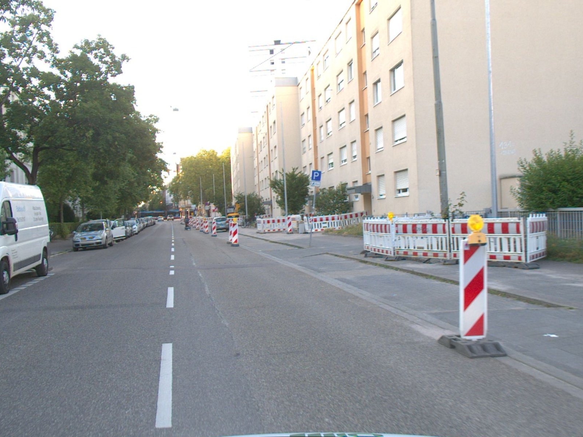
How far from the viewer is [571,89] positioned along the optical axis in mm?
30701

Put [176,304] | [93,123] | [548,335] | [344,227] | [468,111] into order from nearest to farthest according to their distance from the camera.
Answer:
[548,335] → [176,304] → [468,111] → [93,123] → [344,227]

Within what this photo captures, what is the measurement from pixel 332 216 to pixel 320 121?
17.3 meters

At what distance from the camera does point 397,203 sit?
3321cm

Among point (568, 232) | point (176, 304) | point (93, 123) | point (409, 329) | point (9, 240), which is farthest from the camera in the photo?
point (93, 123)

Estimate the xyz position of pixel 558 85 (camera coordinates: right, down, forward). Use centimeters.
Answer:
(1405, -667, 3056)

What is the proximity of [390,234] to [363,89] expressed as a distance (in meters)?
25.0

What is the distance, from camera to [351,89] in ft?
139

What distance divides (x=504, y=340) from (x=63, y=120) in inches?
1215

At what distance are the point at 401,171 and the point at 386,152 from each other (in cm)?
239

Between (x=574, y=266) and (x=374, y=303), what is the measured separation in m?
5.77

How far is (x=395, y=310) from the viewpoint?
927cm

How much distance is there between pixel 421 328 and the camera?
25.8 ft

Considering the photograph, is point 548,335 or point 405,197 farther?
point 405,197

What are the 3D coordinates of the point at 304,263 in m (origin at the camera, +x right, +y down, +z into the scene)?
(0.40, 1.35, 18.44)

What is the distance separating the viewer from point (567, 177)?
54.5ft

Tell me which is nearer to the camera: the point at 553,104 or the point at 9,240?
the point at 9,240

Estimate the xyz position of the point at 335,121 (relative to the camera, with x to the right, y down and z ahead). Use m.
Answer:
(3.61, -7.63, 48.20)

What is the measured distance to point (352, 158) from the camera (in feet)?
142

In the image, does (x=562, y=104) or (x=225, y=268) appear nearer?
(x=225, y=268)

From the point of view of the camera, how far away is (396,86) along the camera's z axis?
33198 millimetres

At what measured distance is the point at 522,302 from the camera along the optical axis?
9337 millimetres

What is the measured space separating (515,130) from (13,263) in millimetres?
25221
